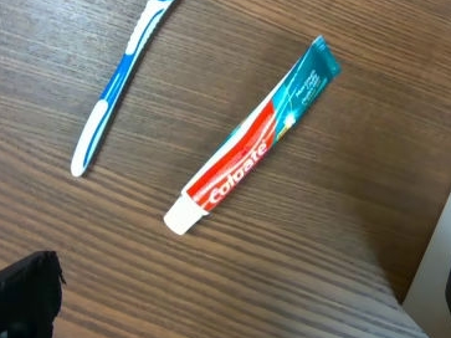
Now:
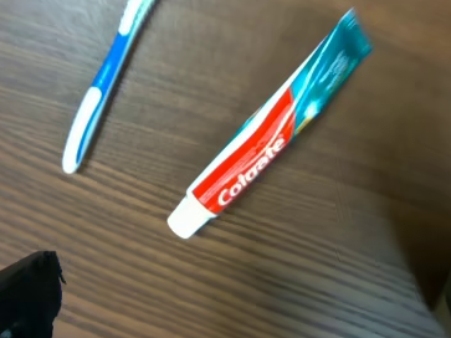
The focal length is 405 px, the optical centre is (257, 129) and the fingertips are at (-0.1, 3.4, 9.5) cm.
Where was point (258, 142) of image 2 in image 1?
[244, 147]
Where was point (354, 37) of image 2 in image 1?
[324, 59]
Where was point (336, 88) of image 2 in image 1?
[310, 102]
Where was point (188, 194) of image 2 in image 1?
[182, 194]
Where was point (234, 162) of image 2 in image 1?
[223, 165]
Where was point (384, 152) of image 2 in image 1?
[353, 157]
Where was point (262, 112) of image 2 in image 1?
[247, 122]
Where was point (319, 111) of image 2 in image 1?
[296, 121]
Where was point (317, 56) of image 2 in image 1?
[293, 74]
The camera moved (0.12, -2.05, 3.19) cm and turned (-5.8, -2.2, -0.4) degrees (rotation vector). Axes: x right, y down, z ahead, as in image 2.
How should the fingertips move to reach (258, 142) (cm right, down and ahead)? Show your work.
Same point in image 1: (244, 147)
Lens distortion: small
Corrected for the turn = (244, 147) rotated by (5.8, 2.2, 0.4) degrees = (260, 106)
Disparity in y = 106 - 142 = -36 px
Pixels from centre = 106 - 129 = -23 px
Depth = (focal length * move down - pixels from centre * move ahead) / disparity = (405 * (-2.05) - (-23) * 3.19) / (-36) = (-830.25 - (-73.37)) / (-36) = -756.88 / (-36) = 21.0 cm
Right of the camera = (x - centre x) * depth / focal length = (258 - 257) * 21.0 / 405 = 0.1 cm
Down from the camera = (y - centre y) * depth / focal length = (142 - 129) * 21.0 / 405 = 0.7 cm
From the fingertips = (right, down, depth) - fingertips = (0.1, 0.7, 21.0) - (-0.1, 3.4, 9.5) = (0.2, -2.7, 11.5) cm
Between the fingers? no
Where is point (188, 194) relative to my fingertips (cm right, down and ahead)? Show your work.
Same point in image 1: (182, 194)
Lens distortion: small
Corrected for the turn = (182, 194) rotated by (5.8, 2.2, 0.4) degrees = (198, 152)
Disparity in y = 152 - 194 = -42 px
Pixels from centre = 152 - 129 = 23 px
Depth = (focal length * move down - pixels from centre * move ahead) / disparity = (405 * (-2.05) - 23 * 3.19) / (-42) = (-830.25 - 73.37) / (-42) = -903.62 / (-42) = 21.5 cm
Right of the camera = (x - centre x) * depth / focal length = (188 - 257) * 21.5 / 405 = -3.7 cm
Down from the camera = (y - centre y) * depth / focal length = (194 - 129) * 21.5 / 405 = 3.5 cm
From the fingertips = (right, down, depth) - fingertips = (-3.7, 3.5, 21.5) - (-0.1, 3.4, 9.5) = (-3.6, 0.1, 12.0) cm
Between the fingers? no
